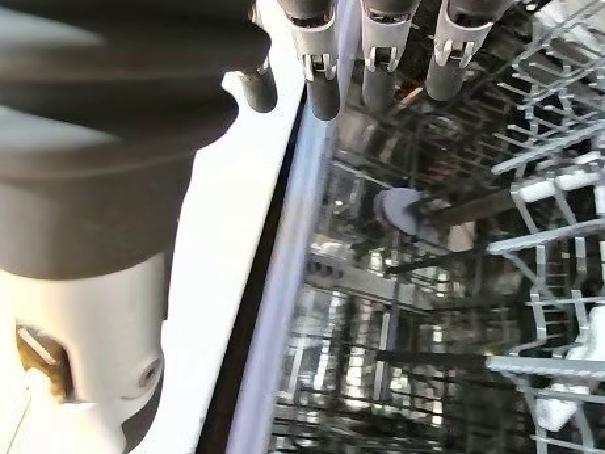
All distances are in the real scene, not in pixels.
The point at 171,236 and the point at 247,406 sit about 14.3 centimetres from each other.
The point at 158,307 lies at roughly 7.1 centimetres from the camera.
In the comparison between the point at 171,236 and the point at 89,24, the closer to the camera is the point at 89,24.
